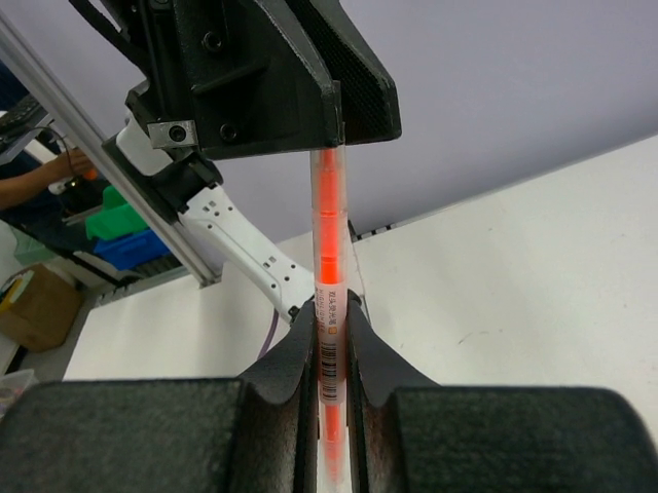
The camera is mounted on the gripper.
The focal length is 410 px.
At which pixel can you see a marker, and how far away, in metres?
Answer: (326, 220), 0.114m
